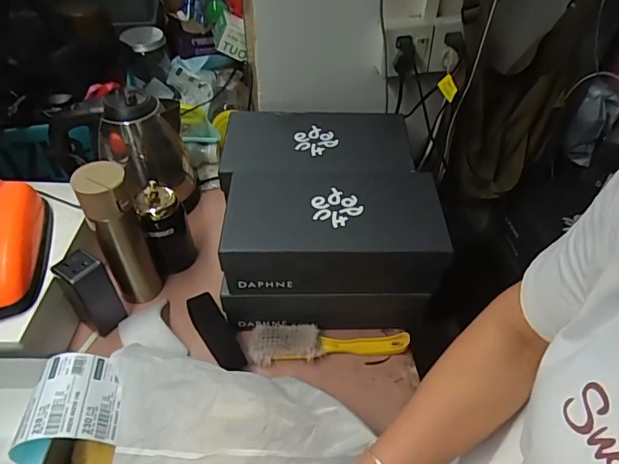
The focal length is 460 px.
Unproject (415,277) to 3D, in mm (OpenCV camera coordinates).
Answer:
(144, 61, 624)

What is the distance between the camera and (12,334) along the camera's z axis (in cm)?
59.1

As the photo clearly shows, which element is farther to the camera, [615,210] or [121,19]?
[121,19]

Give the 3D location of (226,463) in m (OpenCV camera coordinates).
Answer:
(-0.090, 0.254, 0.516)

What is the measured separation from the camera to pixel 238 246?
22.78 inches

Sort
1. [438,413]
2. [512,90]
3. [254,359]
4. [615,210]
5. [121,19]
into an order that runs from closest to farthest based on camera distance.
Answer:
[615,210] → [438,413] → [254,359] → [512,90] → [121,19]

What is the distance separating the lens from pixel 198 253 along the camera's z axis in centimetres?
81.7

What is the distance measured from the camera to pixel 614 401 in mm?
231

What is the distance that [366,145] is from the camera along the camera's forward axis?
733 mm

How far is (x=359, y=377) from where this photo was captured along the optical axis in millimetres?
665

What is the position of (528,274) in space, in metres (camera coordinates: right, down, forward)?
(0.183, 0.035, 0.378)

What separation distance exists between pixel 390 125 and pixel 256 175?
0.871ft

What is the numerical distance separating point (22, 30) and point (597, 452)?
1.107m

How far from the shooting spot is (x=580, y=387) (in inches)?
9.98

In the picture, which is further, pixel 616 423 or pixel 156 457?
pixel 156 457

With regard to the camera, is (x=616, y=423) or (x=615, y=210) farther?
(x=615, y=210)

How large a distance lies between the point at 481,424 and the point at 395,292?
0.891 ft

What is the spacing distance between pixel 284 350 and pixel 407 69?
0.531 metres

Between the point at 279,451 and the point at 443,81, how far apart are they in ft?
2.036

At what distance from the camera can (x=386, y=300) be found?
0.666 m

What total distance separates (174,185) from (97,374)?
1.260 ft

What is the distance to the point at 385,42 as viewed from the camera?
2.538 ft

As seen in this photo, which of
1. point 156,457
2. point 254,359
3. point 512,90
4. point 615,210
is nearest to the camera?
point 615,210
